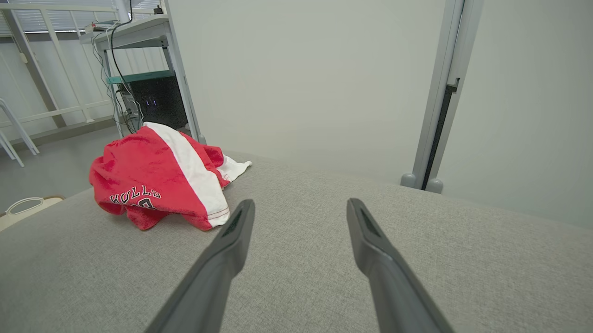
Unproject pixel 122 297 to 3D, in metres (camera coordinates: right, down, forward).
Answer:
(-0.163, 0.122, 0.211)

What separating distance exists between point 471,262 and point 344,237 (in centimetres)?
13.1

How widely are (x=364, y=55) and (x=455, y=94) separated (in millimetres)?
242

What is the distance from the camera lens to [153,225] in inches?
11.74

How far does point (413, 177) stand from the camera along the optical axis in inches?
26.75

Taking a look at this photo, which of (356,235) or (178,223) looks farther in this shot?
(178,223)

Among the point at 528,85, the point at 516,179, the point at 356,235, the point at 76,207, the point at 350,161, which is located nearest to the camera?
the point at 356,235

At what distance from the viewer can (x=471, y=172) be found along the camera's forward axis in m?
0.593

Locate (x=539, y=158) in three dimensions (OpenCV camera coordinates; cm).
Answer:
(55.7, -2.2, 50.1)

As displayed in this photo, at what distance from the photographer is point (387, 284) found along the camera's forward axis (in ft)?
0.220

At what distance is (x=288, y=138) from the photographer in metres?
0.869

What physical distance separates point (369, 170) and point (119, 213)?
0.648 metres

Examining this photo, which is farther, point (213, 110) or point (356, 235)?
point (213, 110)

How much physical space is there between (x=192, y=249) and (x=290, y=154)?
0.661 m

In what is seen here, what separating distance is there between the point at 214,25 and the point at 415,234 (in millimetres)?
926

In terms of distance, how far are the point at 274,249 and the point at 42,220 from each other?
388 millimetres

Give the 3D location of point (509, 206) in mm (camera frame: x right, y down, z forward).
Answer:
(551, 99, 572)

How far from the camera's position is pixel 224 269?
7.1cm

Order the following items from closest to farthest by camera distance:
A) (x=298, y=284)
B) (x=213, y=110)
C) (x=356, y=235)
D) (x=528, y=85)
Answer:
(x=356, y=235) → (x=298, y=284) → (x=528, y=85) → (x=213, y=110)

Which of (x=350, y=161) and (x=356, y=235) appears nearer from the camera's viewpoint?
(x=356, y=235)

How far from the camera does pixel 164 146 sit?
360mm

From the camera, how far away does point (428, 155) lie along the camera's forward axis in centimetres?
64.1

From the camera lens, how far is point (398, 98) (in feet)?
2.001
